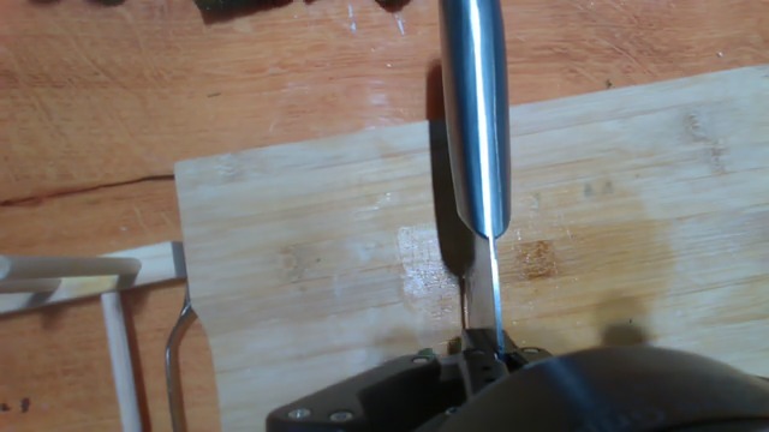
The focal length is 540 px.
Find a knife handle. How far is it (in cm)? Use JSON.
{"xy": [474, 55], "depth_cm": 18.4}
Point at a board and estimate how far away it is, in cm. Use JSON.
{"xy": [327, 250], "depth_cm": 28.2}
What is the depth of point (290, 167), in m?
0.286
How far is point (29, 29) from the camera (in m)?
0.313
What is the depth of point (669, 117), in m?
0.277
